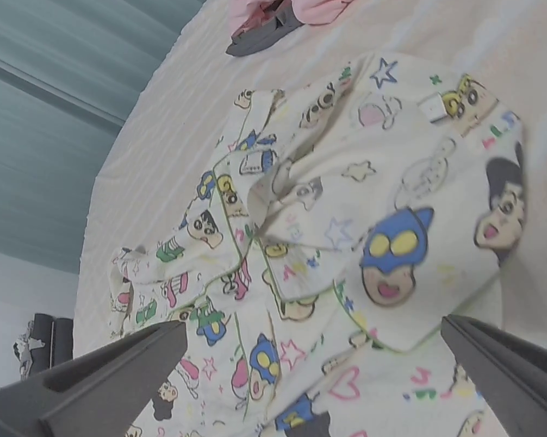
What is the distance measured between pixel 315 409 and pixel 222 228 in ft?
0.552

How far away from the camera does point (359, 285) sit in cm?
14.9

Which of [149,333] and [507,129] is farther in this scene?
[507,129]

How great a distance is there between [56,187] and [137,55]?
104.4 cm

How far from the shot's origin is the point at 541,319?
9.2 cm

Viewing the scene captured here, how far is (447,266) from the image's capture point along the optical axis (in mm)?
116

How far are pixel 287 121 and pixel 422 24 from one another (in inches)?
5.72

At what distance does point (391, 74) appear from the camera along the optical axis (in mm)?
178

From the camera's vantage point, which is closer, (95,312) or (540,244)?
(540,244)

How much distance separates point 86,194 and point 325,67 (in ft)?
6.584

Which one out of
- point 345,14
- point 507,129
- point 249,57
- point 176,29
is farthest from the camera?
point 176,29

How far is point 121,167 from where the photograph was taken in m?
0.904

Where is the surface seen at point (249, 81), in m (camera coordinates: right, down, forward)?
(-0.037, -0.190, 0.366)

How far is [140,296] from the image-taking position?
1.429 feet

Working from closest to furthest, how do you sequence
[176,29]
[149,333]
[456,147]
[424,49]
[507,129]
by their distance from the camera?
[149,333] → [507,129] → [456,147] → [424,49] → [176,29]

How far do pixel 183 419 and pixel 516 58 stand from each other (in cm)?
43.1

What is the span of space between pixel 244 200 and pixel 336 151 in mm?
83

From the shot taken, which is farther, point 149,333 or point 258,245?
point 258,245

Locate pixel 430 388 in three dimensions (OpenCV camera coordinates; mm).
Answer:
(73, 85, 114)

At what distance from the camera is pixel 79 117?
1.383 metres

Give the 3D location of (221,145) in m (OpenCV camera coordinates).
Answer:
(-0.063, -0.085, 0.326)

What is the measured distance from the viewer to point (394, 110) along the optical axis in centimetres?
18.2

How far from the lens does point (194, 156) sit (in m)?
0.426
